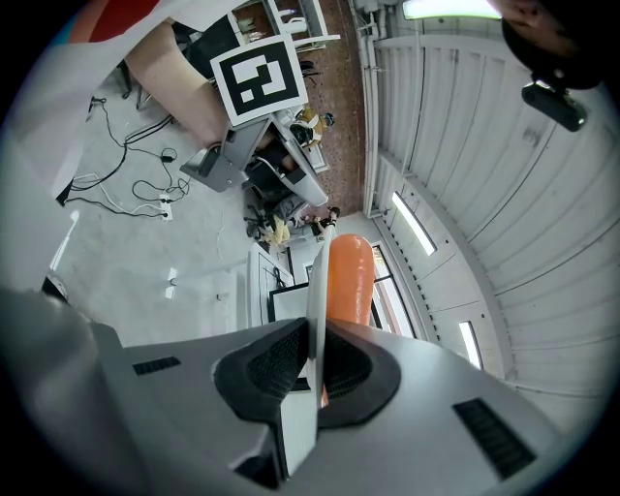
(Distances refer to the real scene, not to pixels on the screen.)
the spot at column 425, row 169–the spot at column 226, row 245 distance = 286.9 cm
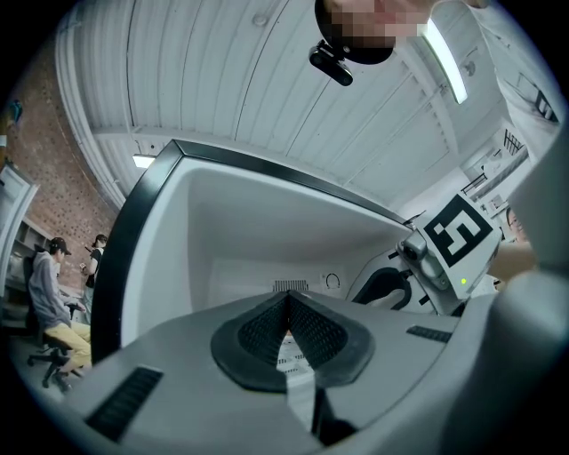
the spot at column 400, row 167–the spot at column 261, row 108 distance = 248.7 cm
